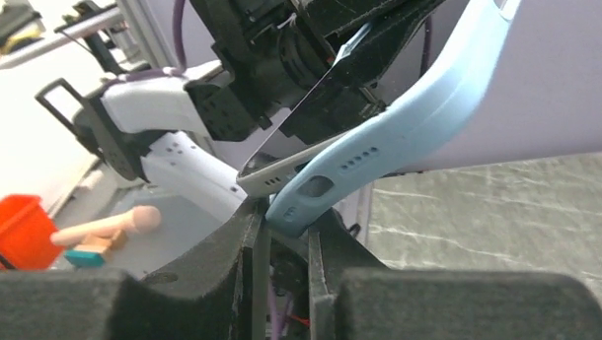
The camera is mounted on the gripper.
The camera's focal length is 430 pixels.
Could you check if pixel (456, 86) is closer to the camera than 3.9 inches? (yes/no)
Yes
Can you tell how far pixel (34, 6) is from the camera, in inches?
104.8 inches
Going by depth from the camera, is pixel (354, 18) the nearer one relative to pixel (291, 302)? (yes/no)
Yes
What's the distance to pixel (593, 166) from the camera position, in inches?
23.4 inches
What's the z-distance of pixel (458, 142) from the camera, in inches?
27.5 inches
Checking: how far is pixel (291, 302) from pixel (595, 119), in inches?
20.4 inches
